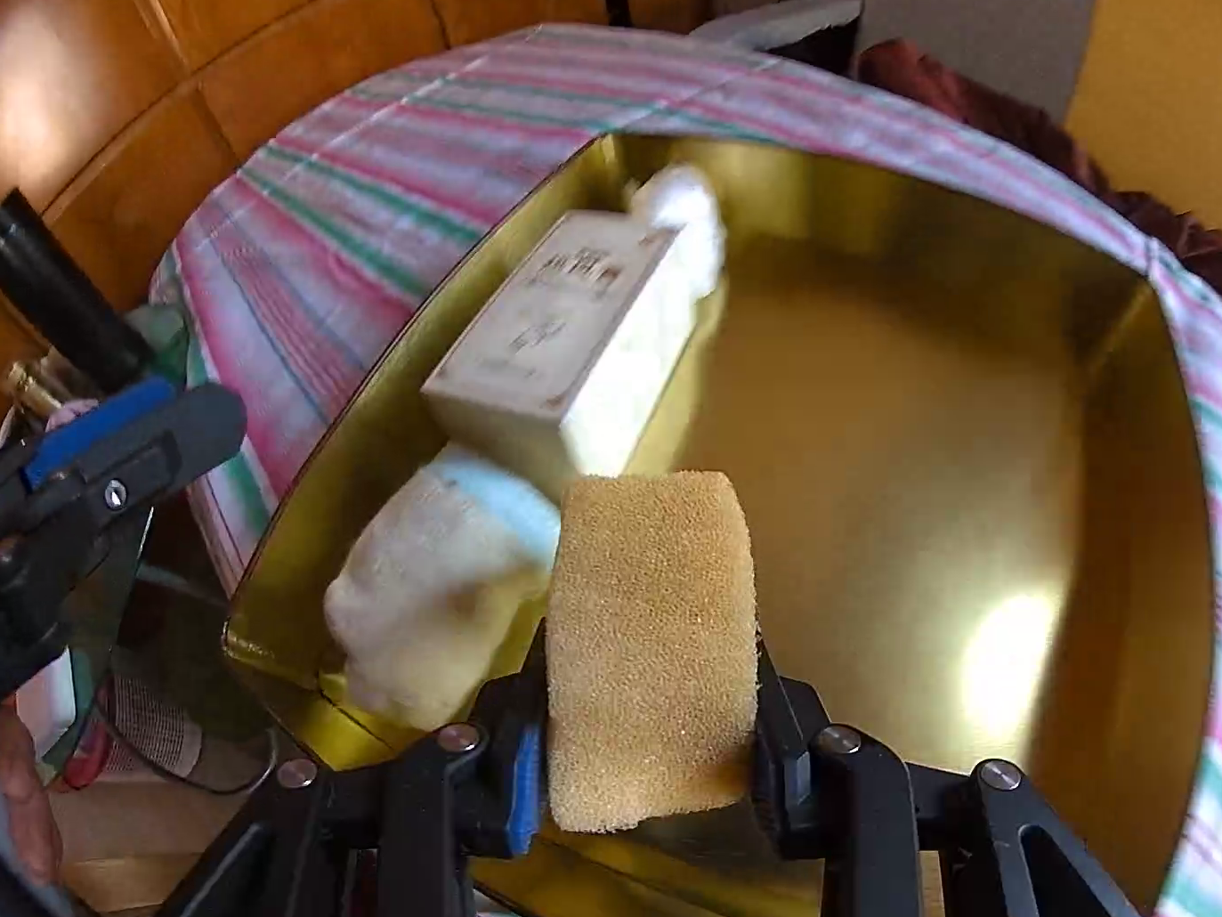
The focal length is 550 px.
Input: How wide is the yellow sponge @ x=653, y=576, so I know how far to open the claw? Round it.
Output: About 3 centimetres.
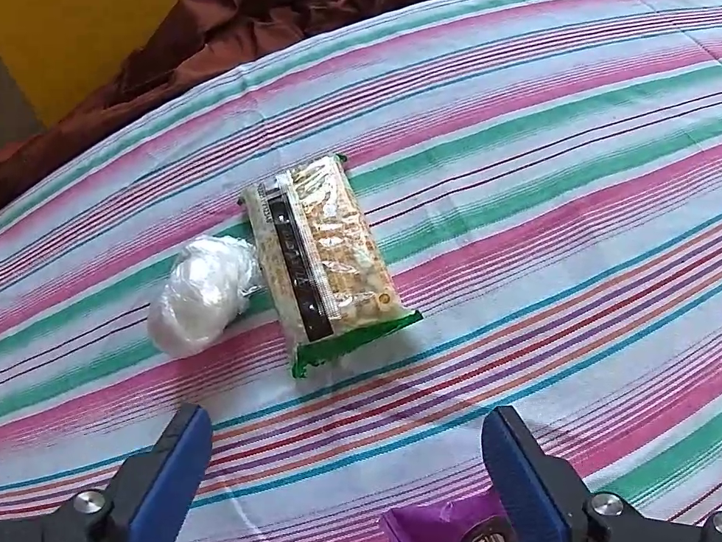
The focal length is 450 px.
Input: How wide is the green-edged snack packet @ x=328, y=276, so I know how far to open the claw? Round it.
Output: About 5 centimetres.
